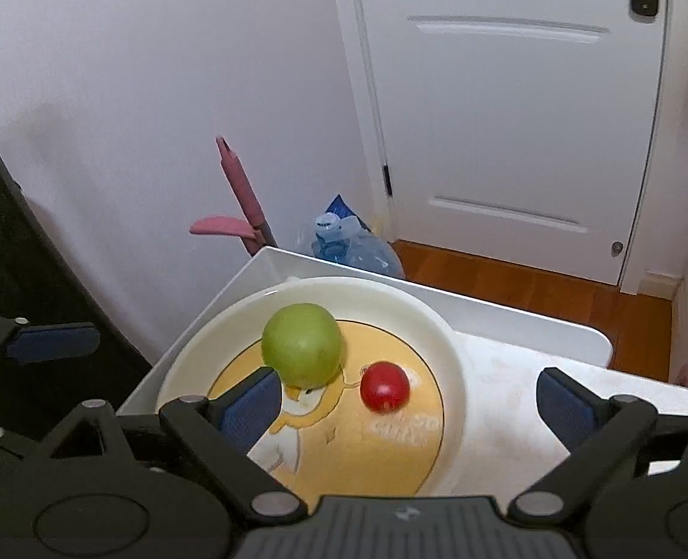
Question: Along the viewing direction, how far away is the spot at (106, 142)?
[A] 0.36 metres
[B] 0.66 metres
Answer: B

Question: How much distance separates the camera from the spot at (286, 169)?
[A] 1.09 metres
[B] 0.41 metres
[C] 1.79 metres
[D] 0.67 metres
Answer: A

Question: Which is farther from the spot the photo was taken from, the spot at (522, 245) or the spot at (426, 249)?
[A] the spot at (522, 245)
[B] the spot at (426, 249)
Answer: B

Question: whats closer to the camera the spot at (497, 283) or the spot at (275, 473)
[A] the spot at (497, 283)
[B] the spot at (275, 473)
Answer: B

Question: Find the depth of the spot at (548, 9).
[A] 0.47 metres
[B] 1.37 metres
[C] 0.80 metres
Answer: C

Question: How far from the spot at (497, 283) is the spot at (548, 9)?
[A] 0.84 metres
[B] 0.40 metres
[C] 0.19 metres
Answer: A

